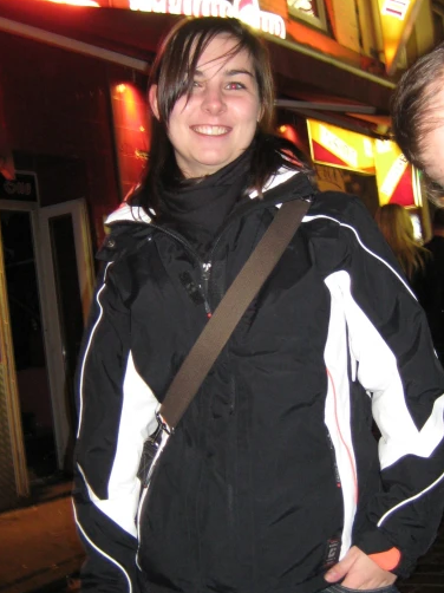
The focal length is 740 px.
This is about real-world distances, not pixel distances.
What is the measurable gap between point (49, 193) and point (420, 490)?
22.2 feet

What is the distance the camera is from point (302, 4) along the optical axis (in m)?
11.4

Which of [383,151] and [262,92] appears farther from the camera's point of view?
[383,151]

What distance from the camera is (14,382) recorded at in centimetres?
670

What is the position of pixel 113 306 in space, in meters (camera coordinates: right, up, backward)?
(-0.27, -0.02, -1.86)

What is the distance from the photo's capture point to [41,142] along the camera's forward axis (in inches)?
278

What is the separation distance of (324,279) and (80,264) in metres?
6.18

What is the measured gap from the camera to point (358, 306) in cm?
166

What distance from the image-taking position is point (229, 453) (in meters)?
1.61

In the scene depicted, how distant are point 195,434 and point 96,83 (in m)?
6.67

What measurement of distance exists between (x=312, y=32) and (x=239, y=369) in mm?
10402

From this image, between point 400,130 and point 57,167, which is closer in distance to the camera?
point 400,130

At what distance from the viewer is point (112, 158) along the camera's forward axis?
7.78m

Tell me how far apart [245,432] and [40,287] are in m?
6.47

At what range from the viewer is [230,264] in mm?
1740

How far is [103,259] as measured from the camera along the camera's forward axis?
6.40 ft

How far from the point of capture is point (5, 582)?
4680mm

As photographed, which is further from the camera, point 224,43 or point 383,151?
point 383,151

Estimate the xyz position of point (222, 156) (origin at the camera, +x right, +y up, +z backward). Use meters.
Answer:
(0.00, 0.37, -1.94)

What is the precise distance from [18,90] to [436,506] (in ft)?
20.3

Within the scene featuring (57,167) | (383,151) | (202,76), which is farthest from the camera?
(383,151)

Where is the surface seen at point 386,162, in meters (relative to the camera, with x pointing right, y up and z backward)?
(2.79, 2.27, -12.47)

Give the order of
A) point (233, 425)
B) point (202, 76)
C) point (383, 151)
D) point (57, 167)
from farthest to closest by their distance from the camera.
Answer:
point (383, 151), point (57, 167), point (202, 76), point (233, 425)
